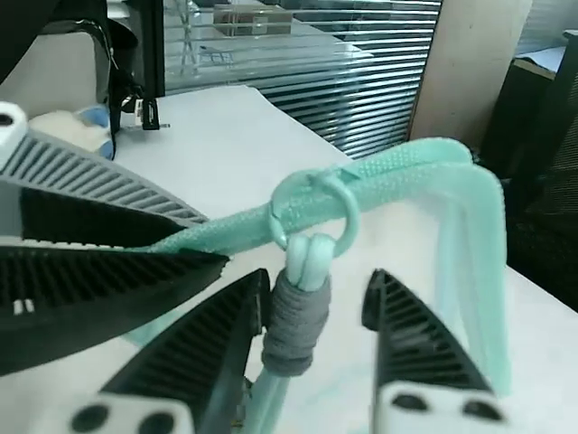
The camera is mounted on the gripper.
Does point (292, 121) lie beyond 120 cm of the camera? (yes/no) No.
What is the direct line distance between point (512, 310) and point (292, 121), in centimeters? 42.4 cm.
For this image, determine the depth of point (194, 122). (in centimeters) 61.4 cm.
